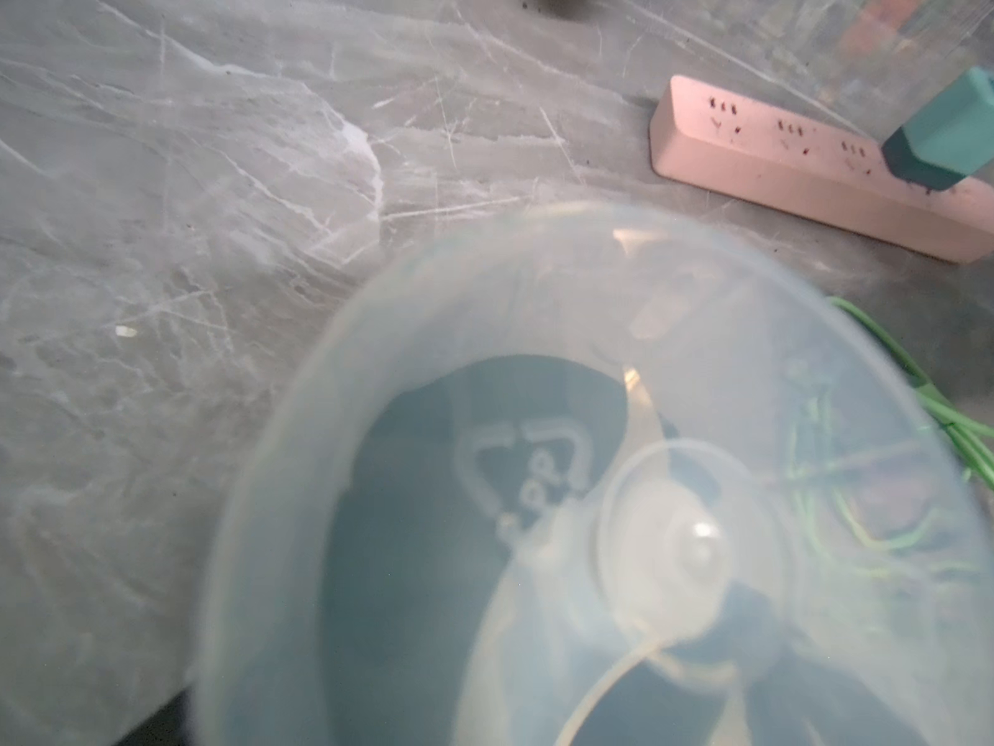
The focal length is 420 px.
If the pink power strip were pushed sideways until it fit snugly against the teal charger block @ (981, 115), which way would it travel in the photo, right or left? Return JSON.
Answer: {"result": "right"}
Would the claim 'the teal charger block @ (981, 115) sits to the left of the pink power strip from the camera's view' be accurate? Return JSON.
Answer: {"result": "no"}
